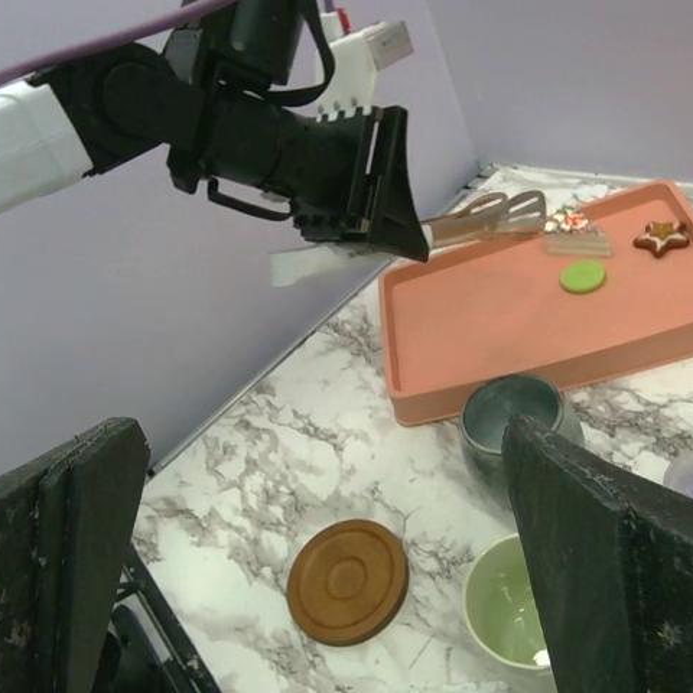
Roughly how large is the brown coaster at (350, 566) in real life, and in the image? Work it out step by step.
Physical span ≈ 10.8 cm
Edges: (311, 637), (385, 527)
Apparent span = √((385 - 311)² + (637 - 527)²) = 133 px
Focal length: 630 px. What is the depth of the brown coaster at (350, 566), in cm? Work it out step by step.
Distance from the camera = focal length × physical span / apparent span = 630 × 10.8 / 133 = 51.2 cm
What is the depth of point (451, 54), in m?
0.856
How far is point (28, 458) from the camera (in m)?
0.702
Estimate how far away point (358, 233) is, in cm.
44.3
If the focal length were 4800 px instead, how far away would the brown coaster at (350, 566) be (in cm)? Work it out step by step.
Distance from the camera = focal length × physical span / apparent span = 4800 × 10.8 / 133 = 389.8 cm
